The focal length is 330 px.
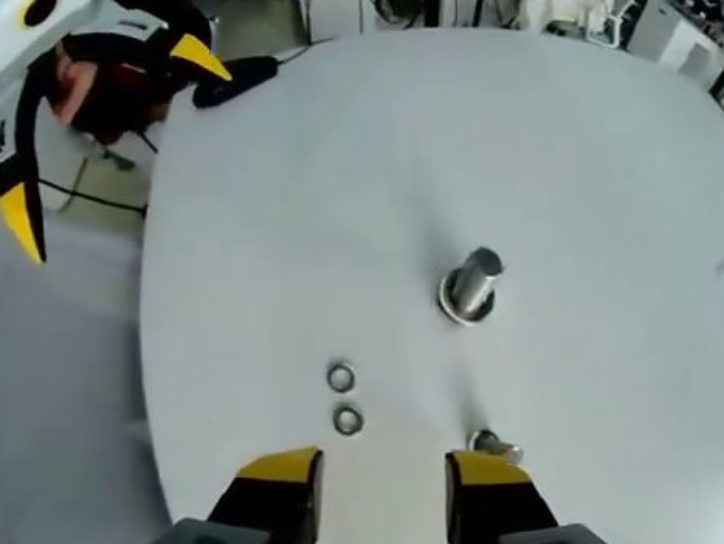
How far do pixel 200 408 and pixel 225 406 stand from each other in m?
0.021

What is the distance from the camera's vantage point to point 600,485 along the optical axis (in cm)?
14.9

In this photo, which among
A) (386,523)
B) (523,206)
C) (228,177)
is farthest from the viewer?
(228,177)

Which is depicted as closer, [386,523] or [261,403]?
[386,523]

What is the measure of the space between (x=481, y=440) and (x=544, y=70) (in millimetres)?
444

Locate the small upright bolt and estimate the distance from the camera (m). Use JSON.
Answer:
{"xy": [490, 440], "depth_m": 0.161}

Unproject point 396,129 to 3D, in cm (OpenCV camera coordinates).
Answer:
(3.0, -13.2, 28.3)

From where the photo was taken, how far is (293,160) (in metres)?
0.277

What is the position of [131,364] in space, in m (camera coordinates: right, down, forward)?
(-0.195, 0.071, 0.218)

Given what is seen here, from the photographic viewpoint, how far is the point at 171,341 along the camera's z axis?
0.219 m

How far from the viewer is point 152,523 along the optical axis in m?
0.166

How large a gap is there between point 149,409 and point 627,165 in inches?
20.03

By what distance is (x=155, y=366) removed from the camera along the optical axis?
0.695 ft

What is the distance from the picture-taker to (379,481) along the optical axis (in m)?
0.171

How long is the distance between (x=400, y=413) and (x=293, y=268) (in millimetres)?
123

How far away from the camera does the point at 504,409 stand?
0.182 metres

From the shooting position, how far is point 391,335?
20.8cm

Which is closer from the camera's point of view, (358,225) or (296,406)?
(296,406)
